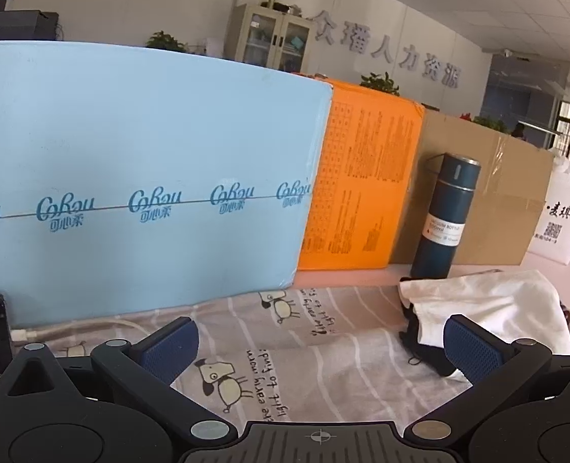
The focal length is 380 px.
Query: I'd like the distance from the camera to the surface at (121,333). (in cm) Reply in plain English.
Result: It's roughly 32.9 centimeters from the lens.
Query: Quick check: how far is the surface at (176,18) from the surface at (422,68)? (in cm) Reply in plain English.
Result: Roughly 346.4 centimeters.
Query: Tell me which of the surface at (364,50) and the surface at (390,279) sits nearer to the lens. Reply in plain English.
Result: The surface at (390,279) is the nearer one.
